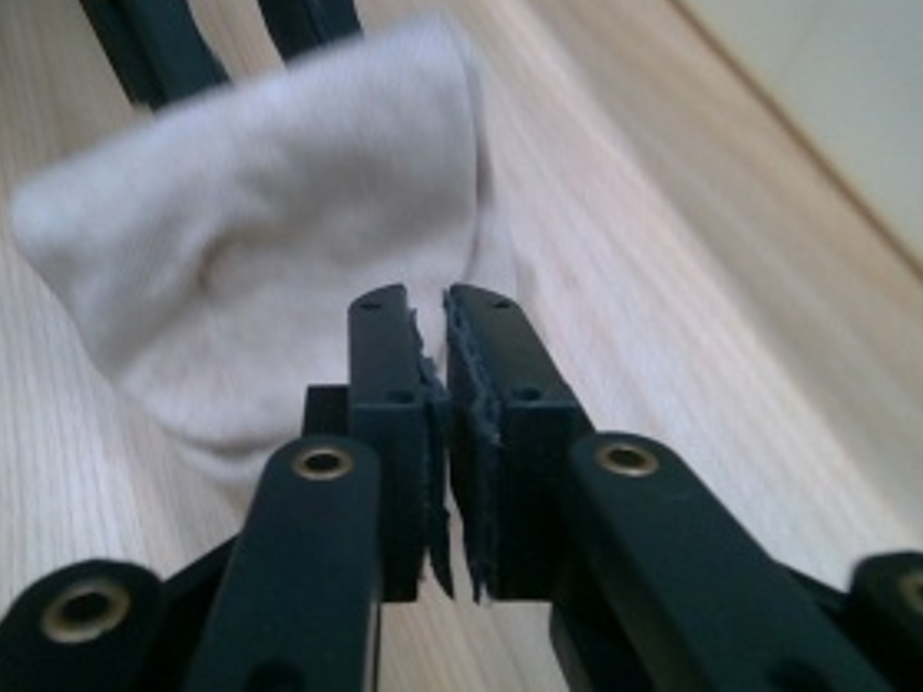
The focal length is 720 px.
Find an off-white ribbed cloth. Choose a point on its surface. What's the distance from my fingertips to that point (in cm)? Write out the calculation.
Where the fingertips would meet: at (423, 336), depth ≈ 11.2 cm
Off-white ribbed cloth: at (296, 193), depth ≈ 10.9 cm
Forward = object depth − fingertip depth = 10.9 − 11.2 = -0.3 cm
Right of the fingertips ≈ -1.9 cm
Down from the fingertips ≈ -2.2 cm
Distance = √(forward² + right² + down²) = √((-0.3)² + (-1.9)² + (-2.2)²) = 2.9 cm
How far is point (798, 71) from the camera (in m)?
0.176
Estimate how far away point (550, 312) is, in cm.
16.2
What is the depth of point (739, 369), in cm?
15.4
